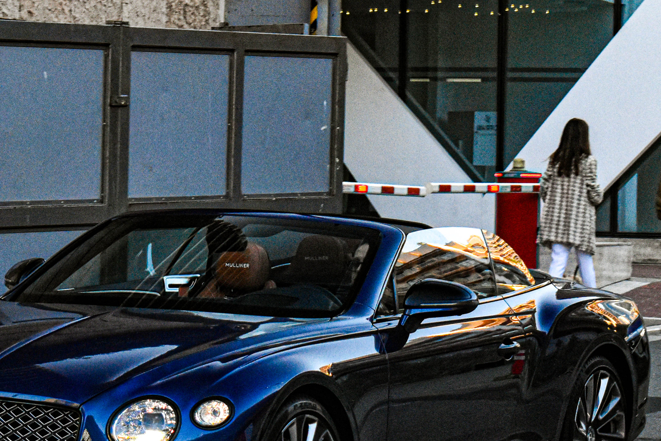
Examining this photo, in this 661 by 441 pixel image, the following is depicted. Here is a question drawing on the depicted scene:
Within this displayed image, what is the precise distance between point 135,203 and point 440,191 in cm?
669

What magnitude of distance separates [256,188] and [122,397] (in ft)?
23.0

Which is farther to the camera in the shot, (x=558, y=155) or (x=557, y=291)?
(x=558, y=155)

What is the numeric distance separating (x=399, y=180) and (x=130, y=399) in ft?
65.0

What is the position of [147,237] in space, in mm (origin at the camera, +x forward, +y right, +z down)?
(7580, -754, 71)

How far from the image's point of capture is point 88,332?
21.3 feet

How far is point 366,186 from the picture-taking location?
60.9 ft

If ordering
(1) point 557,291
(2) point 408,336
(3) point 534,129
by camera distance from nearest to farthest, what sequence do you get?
(2) point 408,336 → (1) point 557,291 → (3) point 534,129

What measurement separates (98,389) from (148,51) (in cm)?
626

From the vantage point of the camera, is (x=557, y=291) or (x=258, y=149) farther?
(x=258, y=149)

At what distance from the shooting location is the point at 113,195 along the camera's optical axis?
11.8m

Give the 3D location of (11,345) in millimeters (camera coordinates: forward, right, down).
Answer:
(6329, -1101, 433)

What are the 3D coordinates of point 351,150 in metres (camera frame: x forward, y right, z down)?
(26.02, 0.29, -0.98)

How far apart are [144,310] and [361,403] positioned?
2.98 feet

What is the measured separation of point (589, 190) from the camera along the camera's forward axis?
620 inches

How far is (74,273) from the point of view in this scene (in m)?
7.49

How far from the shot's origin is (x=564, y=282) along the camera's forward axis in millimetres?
8539

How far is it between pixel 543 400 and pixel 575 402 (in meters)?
0.30

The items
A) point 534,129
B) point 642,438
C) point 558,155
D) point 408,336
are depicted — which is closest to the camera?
point 408,336

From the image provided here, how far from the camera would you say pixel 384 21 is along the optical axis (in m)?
26.3

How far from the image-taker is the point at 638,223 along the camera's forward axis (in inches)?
966

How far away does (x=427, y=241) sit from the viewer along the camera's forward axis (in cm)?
762

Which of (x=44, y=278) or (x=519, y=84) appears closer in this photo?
(x=44, y=278)
